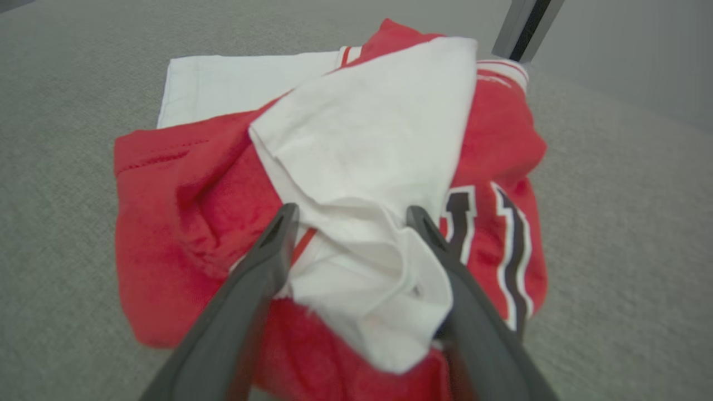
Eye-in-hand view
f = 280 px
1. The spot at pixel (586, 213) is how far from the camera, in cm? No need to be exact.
13 cm
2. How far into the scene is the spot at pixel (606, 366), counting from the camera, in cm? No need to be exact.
9 cm
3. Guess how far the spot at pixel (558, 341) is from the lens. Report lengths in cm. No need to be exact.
10 cm
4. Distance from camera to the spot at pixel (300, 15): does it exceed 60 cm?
no
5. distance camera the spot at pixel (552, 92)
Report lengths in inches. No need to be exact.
8 in
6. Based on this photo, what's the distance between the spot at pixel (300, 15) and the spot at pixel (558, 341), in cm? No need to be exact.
33 cm
